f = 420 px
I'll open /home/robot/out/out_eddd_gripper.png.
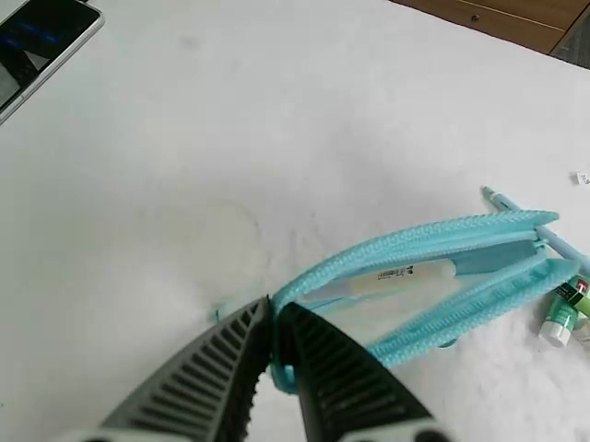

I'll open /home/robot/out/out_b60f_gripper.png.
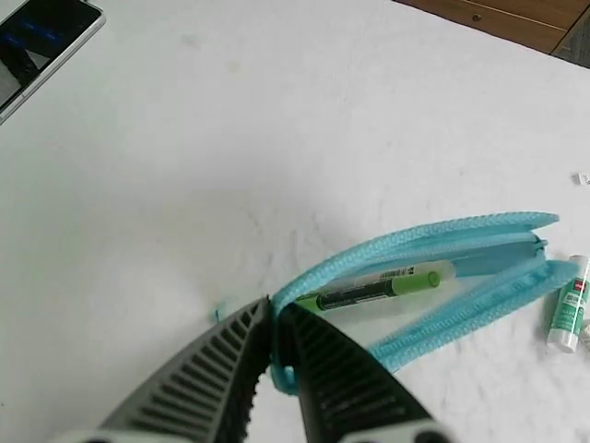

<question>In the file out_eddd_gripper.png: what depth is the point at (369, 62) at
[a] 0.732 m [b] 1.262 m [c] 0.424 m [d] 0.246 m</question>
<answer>c</answer>
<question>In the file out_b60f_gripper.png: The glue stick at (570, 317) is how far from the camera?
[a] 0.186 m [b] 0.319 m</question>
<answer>b</answer>
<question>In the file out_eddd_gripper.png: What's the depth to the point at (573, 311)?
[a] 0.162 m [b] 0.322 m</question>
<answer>b</answer>
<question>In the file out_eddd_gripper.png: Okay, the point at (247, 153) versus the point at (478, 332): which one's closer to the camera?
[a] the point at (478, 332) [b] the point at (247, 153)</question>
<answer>a</answer>
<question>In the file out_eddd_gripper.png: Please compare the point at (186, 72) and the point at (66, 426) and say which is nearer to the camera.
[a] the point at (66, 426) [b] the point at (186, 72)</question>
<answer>a</answer>
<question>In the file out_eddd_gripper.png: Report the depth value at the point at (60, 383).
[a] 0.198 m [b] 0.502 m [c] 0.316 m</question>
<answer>c</answer>
